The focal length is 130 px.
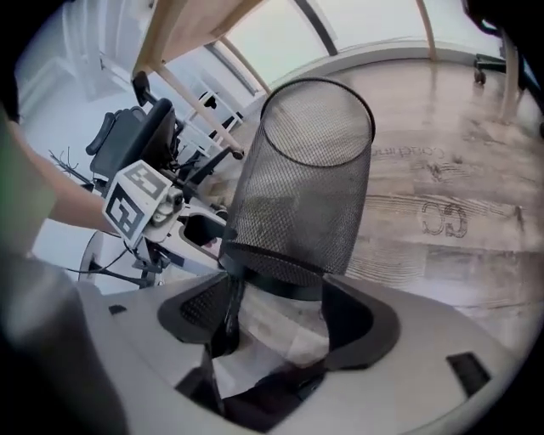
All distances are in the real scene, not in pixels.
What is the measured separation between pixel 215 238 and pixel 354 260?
0.268 m

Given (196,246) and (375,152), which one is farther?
(375,152)

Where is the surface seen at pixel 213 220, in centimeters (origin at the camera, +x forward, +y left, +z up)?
(21.9, 10.7, -1.3)

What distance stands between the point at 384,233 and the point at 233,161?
81.3 centimetres

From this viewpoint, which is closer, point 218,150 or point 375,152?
point 375,152

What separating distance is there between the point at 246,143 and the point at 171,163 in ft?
1.612

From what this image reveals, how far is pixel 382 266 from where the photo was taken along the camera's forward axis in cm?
17.7

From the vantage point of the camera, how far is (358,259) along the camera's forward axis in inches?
8.22

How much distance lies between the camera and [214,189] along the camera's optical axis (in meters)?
0.758

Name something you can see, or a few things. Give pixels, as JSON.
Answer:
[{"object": "basket", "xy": [306, 187]}]

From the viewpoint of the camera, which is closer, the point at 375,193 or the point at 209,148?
the point at 375,193

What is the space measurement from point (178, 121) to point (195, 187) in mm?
377

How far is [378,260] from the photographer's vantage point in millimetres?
185

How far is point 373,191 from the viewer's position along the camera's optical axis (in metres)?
0.234

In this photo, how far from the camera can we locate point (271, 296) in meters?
0.274

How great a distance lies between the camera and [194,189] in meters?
0.610

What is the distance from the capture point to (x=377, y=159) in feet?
0.810

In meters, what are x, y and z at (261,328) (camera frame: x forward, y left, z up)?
(0.249, 0.028, -0.280)
